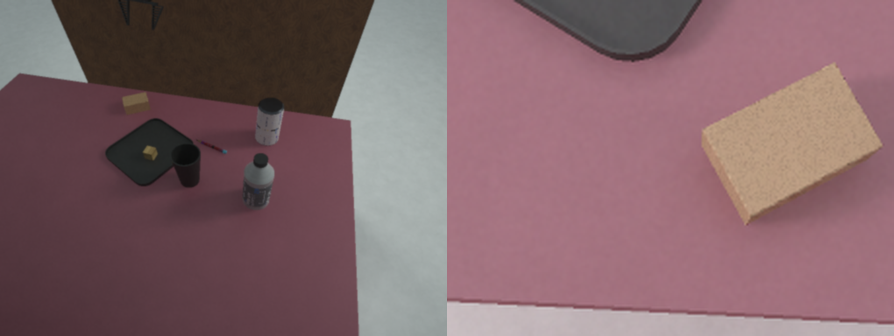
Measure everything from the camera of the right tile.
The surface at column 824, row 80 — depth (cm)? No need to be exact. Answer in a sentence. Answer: Seen from the camera, the surface at column 824, row 80 lies at a depth of 34 centimetres.
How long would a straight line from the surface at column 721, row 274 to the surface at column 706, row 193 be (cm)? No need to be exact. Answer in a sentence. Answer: distance from the surface at column 721, row 274 to the surface at column 706, row 193 is roughly 4 centimetres
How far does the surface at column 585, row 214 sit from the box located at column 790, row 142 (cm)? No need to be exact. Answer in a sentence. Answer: The estimated distance from the surface at column 585, row 214 to the box located at column 790, row 142 is 11 centimetres.
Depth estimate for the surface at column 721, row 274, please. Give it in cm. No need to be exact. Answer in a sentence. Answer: The camera sees the surface at column 721, row 274 at a depth of 36 centimetres.
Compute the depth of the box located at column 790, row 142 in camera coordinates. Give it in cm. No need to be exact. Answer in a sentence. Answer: The camera sees the box located at column 790, row 142 at a depth of 33 centimetres.
